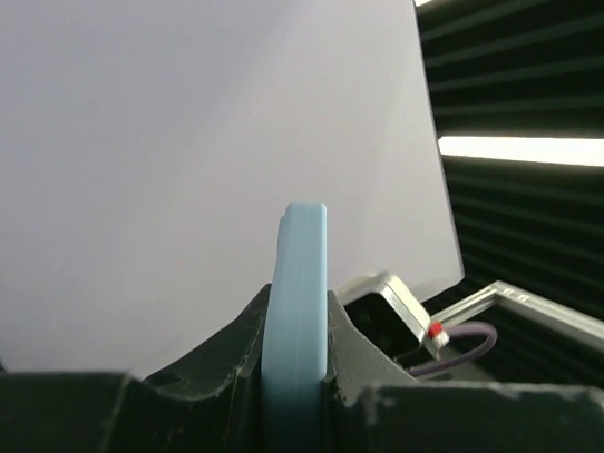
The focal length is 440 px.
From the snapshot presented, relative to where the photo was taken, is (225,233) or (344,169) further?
(344,169)

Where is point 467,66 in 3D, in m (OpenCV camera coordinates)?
(0.901, -0.871, 2.382)

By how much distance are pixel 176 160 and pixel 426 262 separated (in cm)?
59.5

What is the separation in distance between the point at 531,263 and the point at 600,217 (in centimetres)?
58.7

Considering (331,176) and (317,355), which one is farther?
(331,176)

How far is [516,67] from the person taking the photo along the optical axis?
2097mm

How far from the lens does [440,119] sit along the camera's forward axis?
279.5 centimetres

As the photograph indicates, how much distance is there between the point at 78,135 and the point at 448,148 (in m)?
2.502

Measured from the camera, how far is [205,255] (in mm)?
800

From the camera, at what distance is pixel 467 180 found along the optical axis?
9.176 feet

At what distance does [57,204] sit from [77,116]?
139mm

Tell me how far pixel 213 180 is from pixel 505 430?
77.6 centimetres

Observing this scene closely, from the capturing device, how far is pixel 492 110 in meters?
2.356

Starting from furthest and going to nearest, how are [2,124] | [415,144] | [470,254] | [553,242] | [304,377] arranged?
[470,254], [553,242], [415,144], [2,124], [304,377]

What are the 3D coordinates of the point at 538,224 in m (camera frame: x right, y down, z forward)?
(1.305, -0.013, 2.363)

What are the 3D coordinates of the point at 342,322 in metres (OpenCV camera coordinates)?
(0.010, 0.024, 0.107)

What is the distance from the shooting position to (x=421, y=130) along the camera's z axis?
934 millimetres

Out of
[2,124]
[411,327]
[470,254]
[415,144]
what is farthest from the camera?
[470,254]

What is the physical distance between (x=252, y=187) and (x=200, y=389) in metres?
0.755

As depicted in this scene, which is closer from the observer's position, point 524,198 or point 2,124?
point 2,124

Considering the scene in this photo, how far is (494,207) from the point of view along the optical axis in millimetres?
2645

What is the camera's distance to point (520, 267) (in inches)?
103.13

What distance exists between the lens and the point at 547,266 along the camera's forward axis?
2.413m
